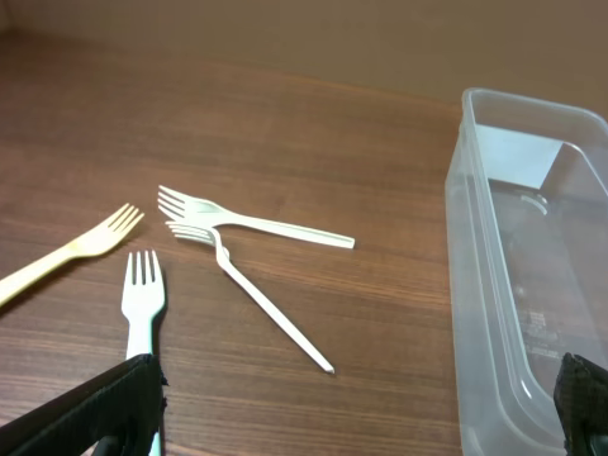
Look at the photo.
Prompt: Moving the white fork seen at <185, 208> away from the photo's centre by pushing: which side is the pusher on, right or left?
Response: Right.

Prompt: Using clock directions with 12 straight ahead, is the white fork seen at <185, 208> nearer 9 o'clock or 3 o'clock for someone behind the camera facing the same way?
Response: 9 o'clock.

